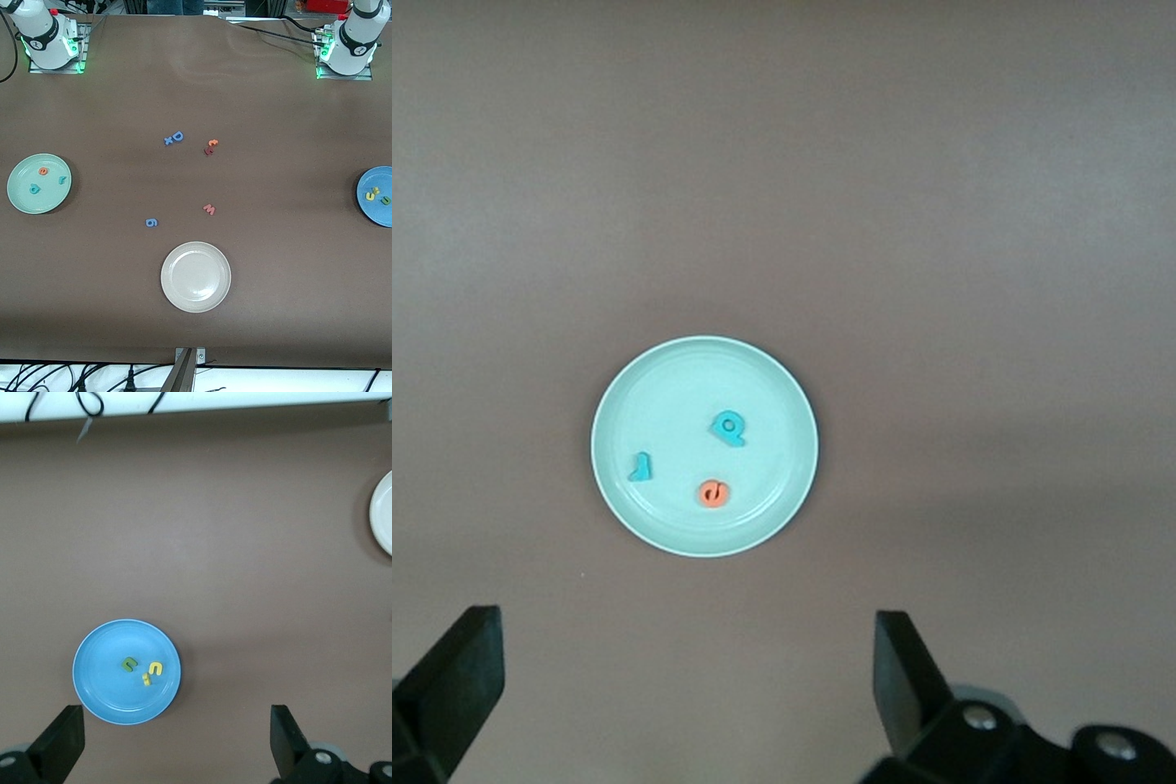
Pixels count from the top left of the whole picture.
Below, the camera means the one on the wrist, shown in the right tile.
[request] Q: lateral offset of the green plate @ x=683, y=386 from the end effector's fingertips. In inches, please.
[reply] left 1.3
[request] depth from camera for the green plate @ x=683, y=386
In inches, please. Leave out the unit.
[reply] 22.2
